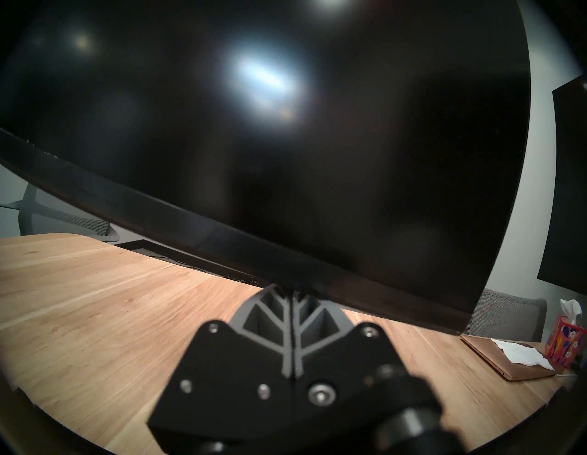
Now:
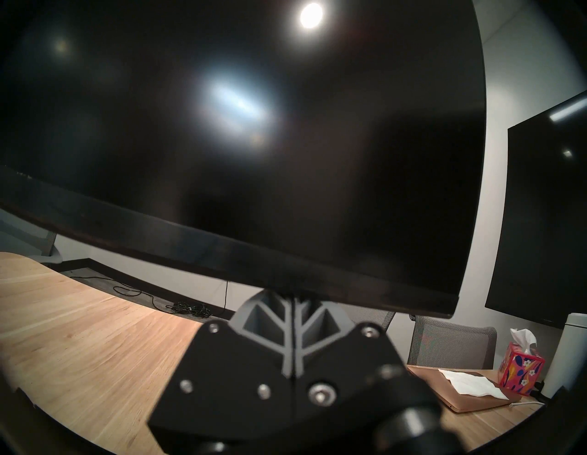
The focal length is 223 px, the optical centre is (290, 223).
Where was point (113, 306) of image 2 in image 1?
[173, 272]
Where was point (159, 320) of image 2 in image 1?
[217, 283]
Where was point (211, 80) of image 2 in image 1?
moved
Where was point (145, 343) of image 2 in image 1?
[205, 303]
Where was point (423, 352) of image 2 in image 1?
[477, 321]
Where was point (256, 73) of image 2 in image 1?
moved
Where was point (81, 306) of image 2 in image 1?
[142, 274]
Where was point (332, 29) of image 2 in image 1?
out of view
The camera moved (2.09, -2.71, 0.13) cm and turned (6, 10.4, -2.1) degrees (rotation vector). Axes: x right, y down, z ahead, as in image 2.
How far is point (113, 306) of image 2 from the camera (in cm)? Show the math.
In image 1: (173, 272)
Lens distortion: too large to triangulate
Depth by eye ≈ 41.1 cm
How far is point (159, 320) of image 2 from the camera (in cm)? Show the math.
In image 1: (217, 283)
Lens distortion: too large to triangulate
Depth by eye ≈ 43.5 cm
